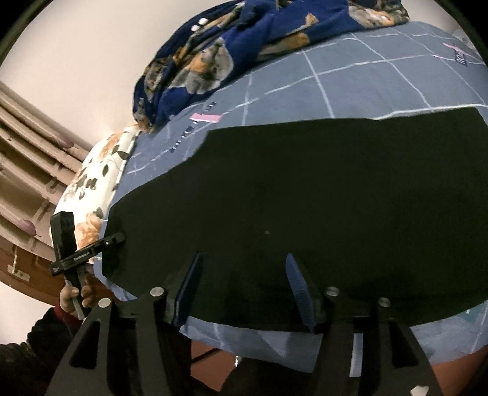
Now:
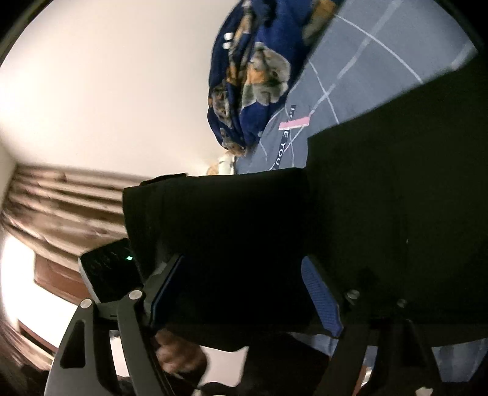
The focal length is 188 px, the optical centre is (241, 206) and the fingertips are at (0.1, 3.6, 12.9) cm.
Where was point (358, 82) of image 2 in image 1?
[279, 102]
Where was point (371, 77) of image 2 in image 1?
[292, 103]
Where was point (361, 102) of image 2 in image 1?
[272, 117]
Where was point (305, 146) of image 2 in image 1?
[203, 136]
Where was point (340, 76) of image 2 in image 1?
[267, 94]
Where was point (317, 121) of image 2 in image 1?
[226, 121]
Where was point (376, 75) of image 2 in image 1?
[298, 102]
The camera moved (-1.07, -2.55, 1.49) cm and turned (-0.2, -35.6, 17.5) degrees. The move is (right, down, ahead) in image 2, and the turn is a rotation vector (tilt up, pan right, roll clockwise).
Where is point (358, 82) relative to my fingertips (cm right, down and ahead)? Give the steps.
In image 1: (279, 102)
Lens distortion: too large to triangulate
Estimated depth ≈ 15.9 cm
Right of the camera ≈ 14.4 cm
Down from the camera ≈ -15.3 cm
From the fingertips = (right, down, depth) - fingertips = (14.4, -15.3, 15.9) - (0.1, 3.6, 12.9) = (14.3, -18.9, 3.0) cm
Would closing now pinch that exact spot? no
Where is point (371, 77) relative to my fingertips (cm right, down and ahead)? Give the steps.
In image 1: (292, 103)
Lens distortion: too large to triangulate
Estimated depth ≈ 13.6 cm
Right of the camera ≈ 14.8 cm
Down from the camera ≈ -14.7 cm
From the fingertips = (right, down, depth) - fingertips = (14.8, -14.7, 13.6) - (0.1, 3.6, 12.9) = (14.7, -18.3, 0.7) cm
Would closing now pinch that exact spot? no
